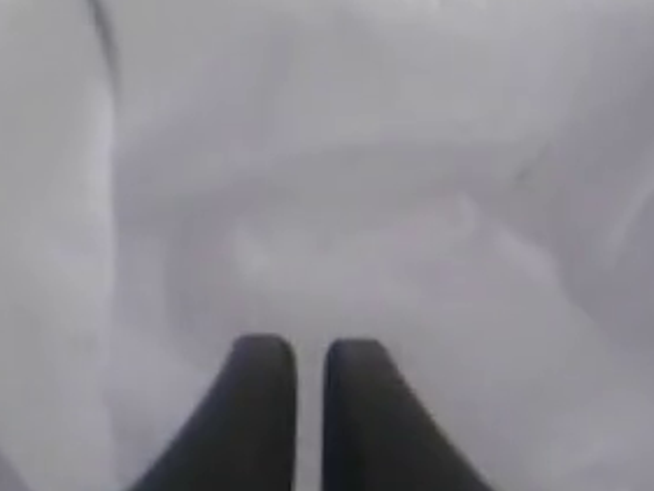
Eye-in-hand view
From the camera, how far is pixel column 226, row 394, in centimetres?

9.7 cm

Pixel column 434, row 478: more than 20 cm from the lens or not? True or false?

False

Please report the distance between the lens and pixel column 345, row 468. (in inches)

3.5 in

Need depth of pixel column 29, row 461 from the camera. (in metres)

0.234 m

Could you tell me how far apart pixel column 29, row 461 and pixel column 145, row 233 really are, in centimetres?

5.4 cm

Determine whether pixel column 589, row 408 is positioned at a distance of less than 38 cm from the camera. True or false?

True

